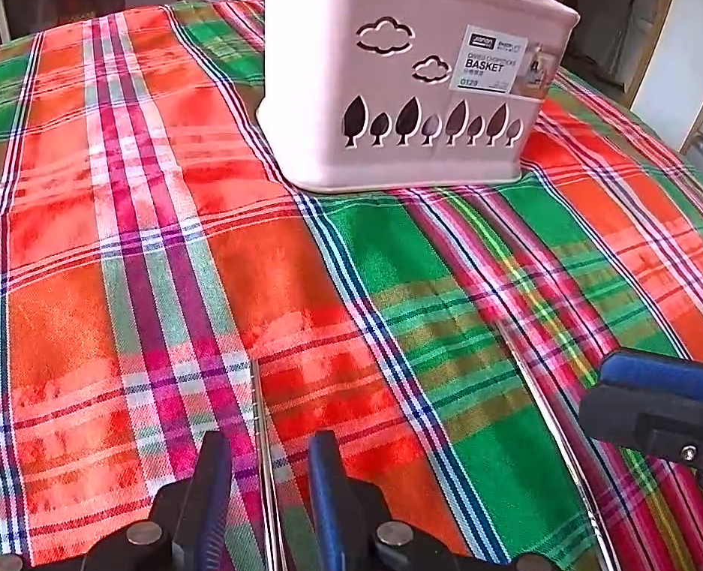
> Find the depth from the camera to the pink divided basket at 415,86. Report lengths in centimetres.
The pink divided basket at 415,86 has a depth from the camera of 19.5 centimeters.
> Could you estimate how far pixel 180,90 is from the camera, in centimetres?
Pixel 180,90 is at a depth of 26.4 centimeters.
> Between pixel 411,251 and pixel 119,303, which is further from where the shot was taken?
Between pixel 411,251 and pixel 119,303, the one that lies farther from the camera is pixel 411,251.
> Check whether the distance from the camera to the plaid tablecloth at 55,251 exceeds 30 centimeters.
no
